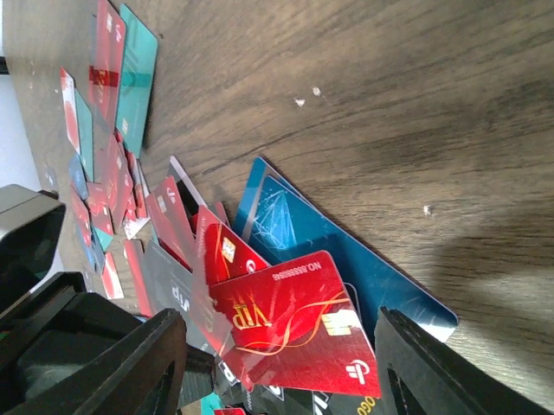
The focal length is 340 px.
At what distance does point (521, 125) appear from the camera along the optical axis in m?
0.07

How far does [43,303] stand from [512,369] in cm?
20.2

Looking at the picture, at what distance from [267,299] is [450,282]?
0.248ft

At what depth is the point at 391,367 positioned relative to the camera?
8.8cm

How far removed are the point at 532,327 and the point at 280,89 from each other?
0.346 ft

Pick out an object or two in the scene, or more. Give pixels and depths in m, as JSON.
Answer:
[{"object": "blue card", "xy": [346, 259], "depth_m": 0.118}, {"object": "red VIP card", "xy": [286, 324], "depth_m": 0.140}]

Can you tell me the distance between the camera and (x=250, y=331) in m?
0.16

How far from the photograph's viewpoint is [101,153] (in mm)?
310

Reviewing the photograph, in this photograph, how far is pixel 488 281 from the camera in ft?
0.28

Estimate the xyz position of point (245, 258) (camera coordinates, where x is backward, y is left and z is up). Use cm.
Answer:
(-15.2, 1.3, -2.3)

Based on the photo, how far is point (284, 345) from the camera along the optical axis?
0.475ft

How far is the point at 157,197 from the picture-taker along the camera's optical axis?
21.8 cm

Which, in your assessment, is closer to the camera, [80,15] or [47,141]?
[80,15]

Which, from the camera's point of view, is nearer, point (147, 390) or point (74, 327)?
point (147, 390)

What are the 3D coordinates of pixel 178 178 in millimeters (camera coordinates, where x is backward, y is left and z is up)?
(-206, 59, 18)

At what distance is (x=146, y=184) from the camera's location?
25.0cm

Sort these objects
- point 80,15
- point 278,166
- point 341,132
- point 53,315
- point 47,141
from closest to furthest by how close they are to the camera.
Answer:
point 341,132 → point 278,166 → point 53,315 → point 80,15 → point 47,141
